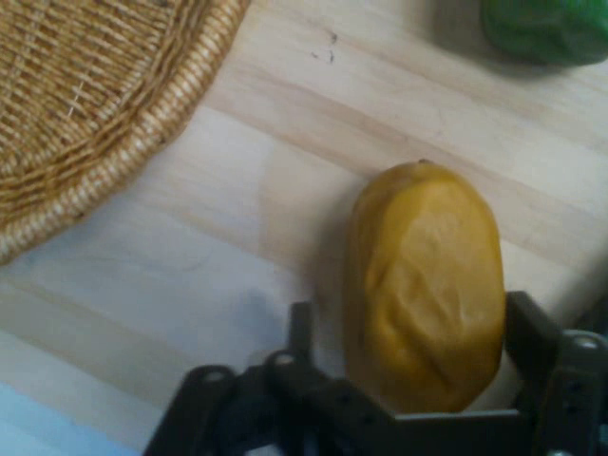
(1) Depth to the spot at pixel column 379, row 108, please. No need to be exact.
Solution: Around 24 centimetres.
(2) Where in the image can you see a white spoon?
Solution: This photo doesn't show any white spoon.
(3) Give a pixel on a mango, and its distance along the optical axis in cm.
Solution: column 425, row 285, 18 centimetres
